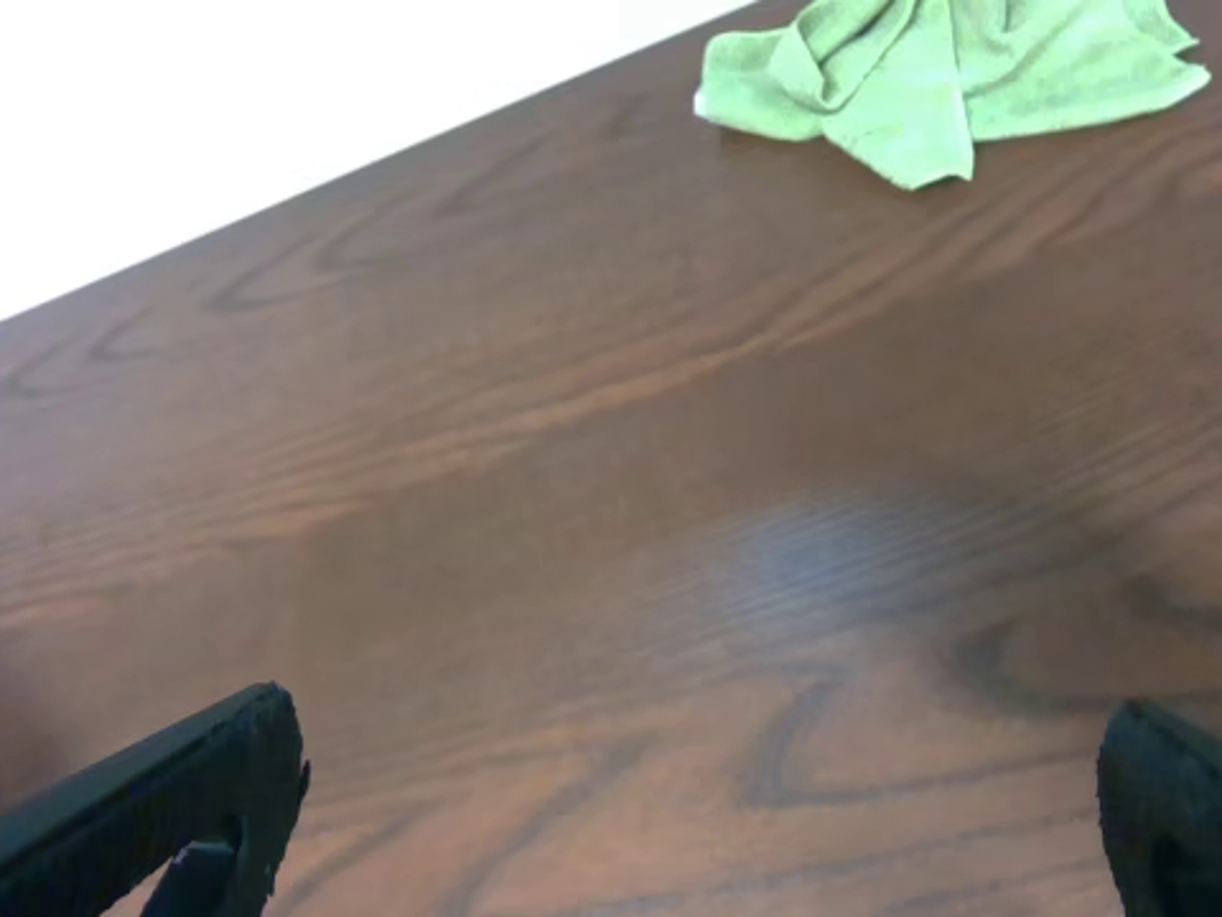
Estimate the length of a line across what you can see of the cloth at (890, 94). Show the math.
Real size ≈ 29.2 cm
Edges: (698, 94), (1192, 94)
Apparent size = 1192 - 698 = 494 px
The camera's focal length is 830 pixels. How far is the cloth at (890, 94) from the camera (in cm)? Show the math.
Distance = focal length × real size / apparent size = 830 × 29.2 / 494 = 49.1 cm
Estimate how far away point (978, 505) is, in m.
0.368
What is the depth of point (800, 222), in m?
0.496
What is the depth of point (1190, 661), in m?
0.310
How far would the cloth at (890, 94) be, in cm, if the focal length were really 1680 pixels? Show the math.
Distance = focal length × real size / apparent size = 1680 × 29.2 / 494 = 99.3 cm
